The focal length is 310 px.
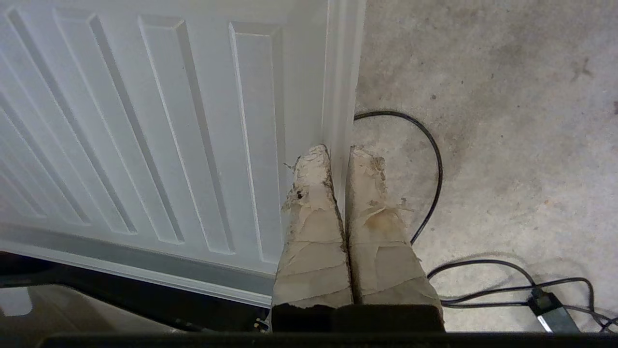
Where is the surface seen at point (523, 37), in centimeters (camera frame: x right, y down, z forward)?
(27.1, -17.5, 39.0)

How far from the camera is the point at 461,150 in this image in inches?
17.61

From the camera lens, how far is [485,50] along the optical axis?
39.6cm

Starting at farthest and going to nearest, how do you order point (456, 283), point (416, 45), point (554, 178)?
point (456, 283) → point (554, 178) → point (416, 45)

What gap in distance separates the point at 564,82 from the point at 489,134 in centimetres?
11.2

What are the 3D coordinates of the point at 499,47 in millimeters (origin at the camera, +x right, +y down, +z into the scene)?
(244, -164, 394)

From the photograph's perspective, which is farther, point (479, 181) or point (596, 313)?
point (596, 313)

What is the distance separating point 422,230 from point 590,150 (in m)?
0.267

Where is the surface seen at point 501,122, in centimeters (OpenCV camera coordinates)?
(26.9, -7.4, 43.2)

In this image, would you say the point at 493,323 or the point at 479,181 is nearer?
the point at 479,181

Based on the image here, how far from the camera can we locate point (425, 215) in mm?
491

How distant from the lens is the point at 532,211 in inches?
19.22

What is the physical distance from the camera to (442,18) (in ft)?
1.254

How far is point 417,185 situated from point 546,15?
0.870 ft

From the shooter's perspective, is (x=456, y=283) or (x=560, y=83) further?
(x=456, y=283)

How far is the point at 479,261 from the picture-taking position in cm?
52.7

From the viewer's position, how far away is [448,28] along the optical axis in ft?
1.268

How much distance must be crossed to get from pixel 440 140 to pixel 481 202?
0.127 m

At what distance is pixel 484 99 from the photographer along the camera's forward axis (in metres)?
0.419

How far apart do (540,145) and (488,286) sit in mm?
268

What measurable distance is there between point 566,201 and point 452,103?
260 mm

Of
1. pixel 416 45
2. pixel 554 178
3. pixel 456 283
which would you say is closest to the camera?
pixel 416 45

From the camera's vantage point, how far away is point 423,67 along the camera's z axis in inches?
15.92
